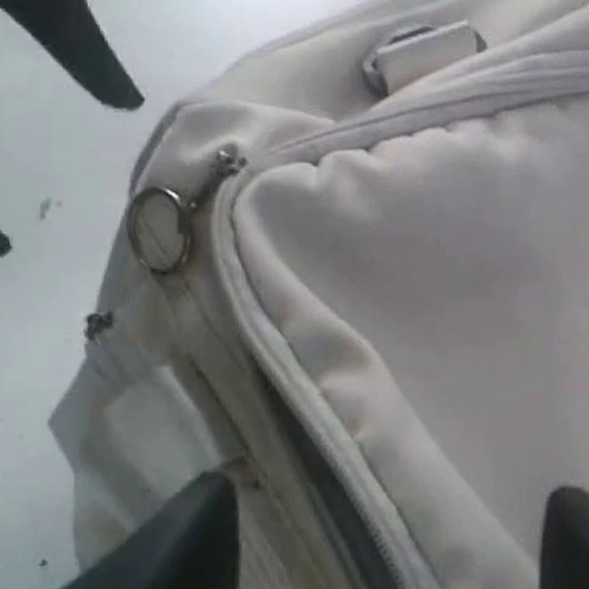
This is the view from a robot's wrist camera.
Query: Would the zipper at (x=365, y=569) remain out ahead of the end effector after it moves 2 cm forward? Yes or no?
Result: yes
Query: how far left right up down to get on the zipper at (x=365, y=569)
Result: 0.6 cm left; 5.0 cm down
